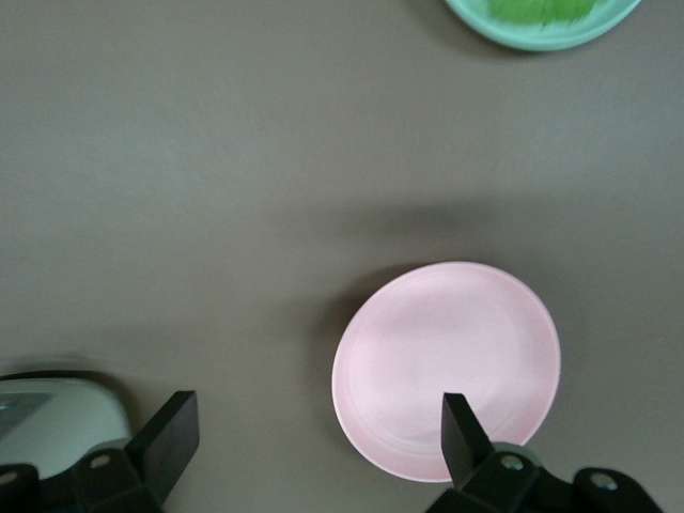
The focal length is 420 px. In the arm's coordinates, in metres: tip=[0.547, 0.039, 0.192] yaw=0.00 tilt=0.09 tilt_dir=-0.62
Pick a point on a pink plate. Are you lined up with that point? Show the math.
Pink plate: at (446, 370)
Spot straight below the gripper: (316, 302)
Offset right in the image ≈ 0.114 m
Offset up in the image ≈ -0.066 m
Image right, in the arm's axes = (cos(yaw), sin(yaw)) = (cos(0.00), sin(0.00)) = (1.000, 0.000)
Image up, in the arm's axes = (-sin(yaw), cos(yaw)) = (0.000, 1.000)
Move = offset right × image right + offset up × image up = 0.114 × (1.000, 0.000) + (-0.066) × (0.000, 1.000) = (0.114, -0.066) m
Target = tip + move = (0.547, 0.039) + (0.114, -0.066) = (0.661, -0.027) m
Distance to move = √(0.114² + (-0.066)²) = 0.132 m
Lined up (within 0.02 m)? 0.132 ≥ 0.02, so no
